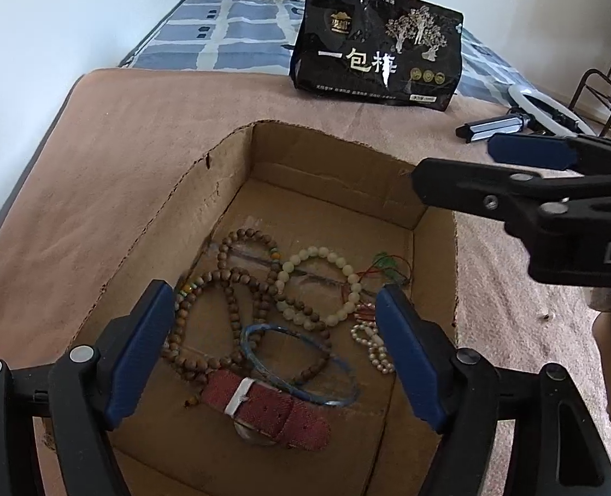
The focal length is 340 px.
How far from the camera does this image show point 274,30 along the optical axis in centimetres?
59.0

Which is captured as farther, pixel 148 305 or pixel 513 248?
pixel 513 248

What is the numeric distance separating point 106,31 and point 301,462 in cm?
59.5

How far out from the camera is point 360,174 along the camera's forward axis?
0.863ft

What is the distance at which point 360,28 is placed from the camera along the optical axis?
349 mm

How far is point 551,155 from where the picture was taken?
13.8 cm

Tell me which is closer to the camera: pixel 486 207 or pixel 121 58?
pixel 486 207

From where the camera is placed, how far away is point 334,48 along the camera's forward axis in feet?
1.16

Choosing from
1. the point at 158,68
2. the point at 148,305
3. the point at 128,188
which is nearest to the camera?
the point at 148,305

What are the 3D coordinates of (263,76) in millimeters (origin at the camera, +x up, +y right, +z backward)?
(231, -54, -411)

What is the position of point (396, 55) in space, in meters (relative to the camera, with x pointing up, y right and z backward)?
(0.244, 0.125, -0.377)

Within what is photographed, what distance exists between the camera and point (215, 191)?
23.8 cm

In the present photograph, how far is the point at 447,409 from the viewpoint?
0.07 meters

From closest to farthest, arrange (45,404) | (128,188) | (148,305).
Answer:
(45,404) → (148,305) → (128,188)

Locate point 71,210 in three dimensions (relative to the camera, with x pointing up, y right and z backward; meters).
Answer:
(0.027, -0.202, -0.240)

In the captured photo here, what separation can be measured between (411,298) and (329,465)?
0.13 metres

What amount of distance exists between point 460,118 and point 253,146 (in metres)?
0.34

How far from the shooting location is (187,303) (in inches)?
8.18

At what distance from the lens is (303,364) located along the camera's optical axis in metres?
0.20

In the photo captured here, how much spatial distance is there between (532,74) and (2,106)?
233.9 cm

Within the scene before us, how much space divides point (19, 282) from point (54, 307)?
0.04 meters

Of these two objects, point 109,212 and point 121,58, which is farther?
point 121,58

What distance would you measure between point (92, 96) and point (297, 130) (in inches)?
10.96
